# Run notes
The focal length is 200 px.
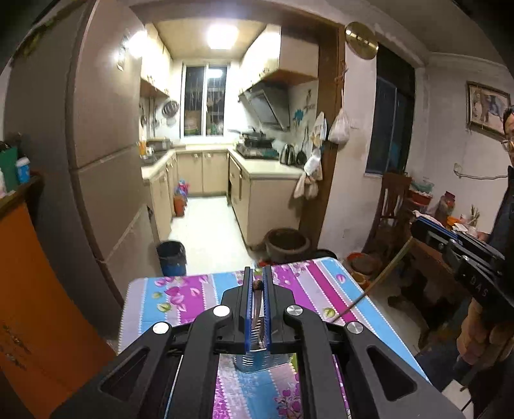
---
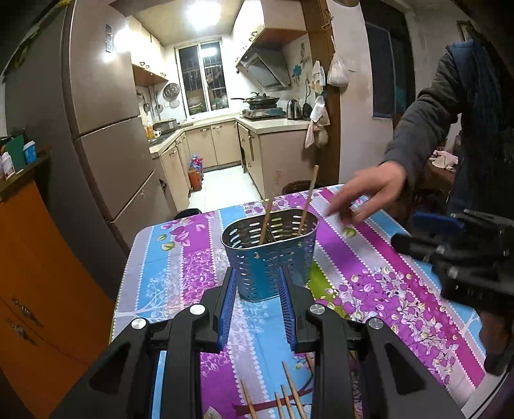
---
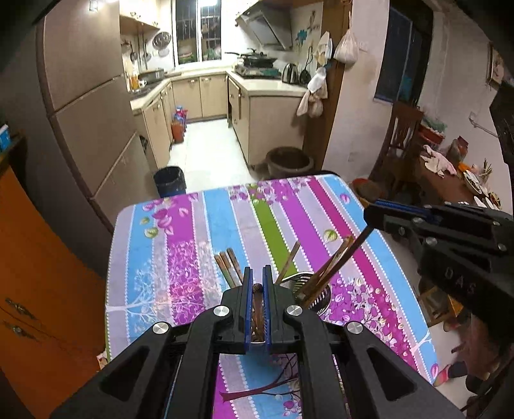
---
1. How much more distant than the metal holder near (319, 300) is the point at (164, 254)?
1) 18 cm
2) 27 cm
1
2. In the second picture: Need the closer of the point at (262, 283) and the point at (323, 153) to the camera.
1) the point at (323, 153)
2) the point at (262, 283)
2
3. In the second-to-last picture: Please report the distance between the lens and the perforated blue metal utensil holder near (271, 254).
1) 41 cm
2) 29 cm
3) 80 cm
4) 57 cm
2
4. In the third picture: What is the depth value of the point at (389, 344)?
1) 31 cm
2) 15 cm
1
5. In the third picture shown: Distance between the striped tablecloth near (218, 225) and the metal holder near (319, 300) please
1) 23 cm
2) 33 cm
2
